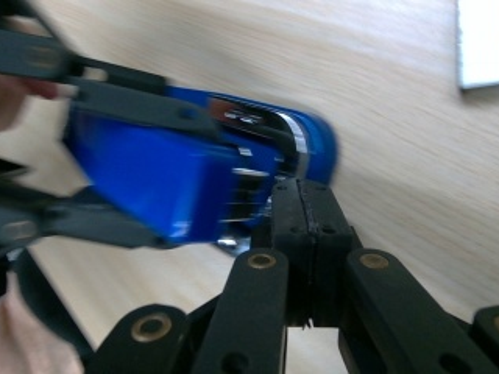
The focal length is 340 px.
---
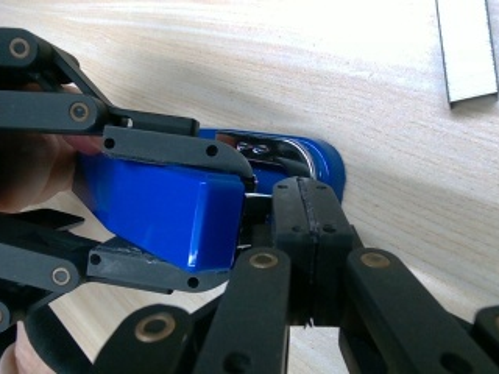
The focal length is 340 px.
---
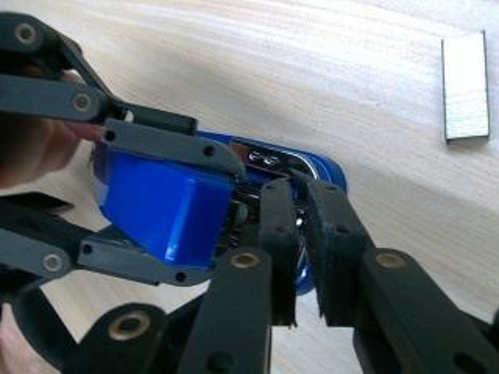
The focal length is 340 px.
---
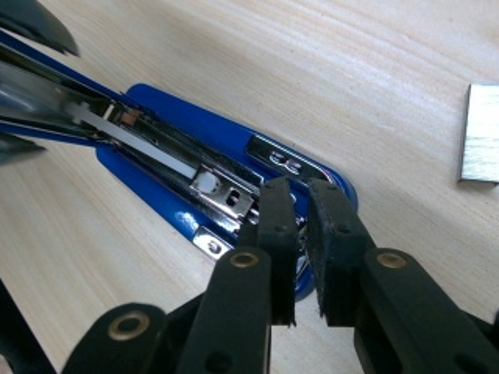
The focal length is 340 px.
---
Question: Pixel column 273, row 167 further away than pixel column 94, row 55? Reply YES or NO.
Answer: NO

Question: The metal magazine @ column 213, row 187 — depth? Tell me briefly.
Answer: Estimated at 5.7 inches.

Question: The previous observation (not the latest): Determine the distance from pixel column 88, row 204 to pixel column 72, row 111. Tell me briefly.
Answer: About 6.1 inches apart.

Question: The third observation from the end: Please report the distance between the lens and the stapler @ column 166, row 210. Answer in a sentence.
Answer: I'd say 3.4 inches.

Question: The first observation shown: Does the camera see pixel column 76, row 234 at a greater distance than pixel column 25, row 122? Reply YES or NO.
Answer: NO

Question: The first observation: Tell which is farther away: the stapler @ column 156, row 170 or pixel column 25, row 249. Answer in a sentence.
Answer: The farther one is pixel column 25, row 249.

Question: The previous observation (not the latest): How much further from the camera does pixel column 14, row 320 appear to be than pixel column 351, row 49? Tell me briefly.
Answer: About 4.9 inches.

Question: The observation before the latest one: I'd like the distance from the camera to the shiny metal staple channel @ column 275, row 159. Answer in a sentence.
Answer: The camera is 5.1 inches from the shiny metal staple channel @ column 275, row 159.

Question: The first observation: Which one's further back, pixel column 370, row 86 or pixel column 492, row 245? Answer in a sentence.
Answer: Pixel column 370, row 86 is further away.

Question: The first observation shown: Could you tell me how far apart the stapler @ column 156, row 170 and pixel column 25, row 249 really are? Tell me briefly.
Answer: About 8.9 inches.

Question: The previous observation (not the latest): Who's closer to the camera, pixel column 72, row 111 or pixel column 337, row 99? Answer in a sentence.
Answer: The closer one is pixel column 72, row 111.

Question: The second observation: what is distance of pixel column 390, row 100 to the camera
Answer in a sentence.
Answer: It's roughly 4.4 inches from the lens.

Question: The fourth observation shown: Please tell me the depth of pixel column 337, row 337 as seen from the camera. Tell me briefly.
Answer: Approximately 5.0 inches.

